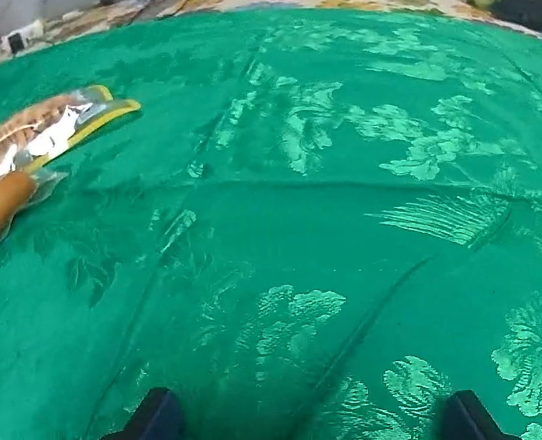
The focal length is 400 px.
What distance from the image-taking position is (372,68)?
29.5 centimetres

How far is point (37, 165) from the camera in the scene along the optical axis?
0.746 ft

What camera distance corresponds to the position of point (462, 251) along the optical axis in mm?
149

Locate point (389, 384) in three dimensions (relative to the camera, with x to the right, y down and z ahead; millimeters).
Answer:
(36, 50, 112)

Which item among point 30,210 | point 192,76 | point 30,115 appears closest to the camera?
point 30,210

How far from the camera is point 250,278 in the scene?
0.148 meters

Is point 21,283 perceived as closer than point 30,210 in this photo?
Yes

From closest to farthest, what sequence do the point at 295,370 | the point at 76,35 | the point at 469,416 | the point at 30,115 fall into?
the point at 469,416 → the point at 295,370 → the point at 30,115 → the point at 76,35

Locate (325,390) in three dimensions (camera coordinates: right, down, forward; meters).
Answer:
(0.016, 0.051, 0.113)

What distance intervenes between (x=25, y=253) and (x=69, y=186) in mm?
51

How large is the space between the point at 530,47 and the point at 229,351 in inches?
19.18

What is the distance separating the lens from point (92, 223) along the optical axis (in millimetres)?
182

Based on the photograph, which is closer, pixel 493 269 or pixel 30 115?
pixel 493 269

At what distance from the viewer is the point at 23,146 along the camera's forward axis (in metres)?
0.225

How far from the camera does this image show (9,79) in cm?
42.2

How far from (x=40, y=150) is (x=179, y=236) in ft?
0.455

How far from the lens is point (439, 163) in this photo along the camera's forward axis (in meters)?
0.195

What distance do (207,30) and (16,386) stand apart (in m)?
0.395

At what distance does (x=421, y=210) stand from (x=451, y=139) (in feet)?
0.239

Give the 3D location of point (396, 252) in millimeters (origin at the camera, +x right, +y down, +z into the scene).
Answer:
(49, 12, 152)

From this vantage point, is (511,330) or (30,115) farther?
(30,115)

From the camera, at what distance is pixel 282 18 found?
425 mm

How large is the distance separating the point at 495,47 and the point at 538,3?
71.4 cm
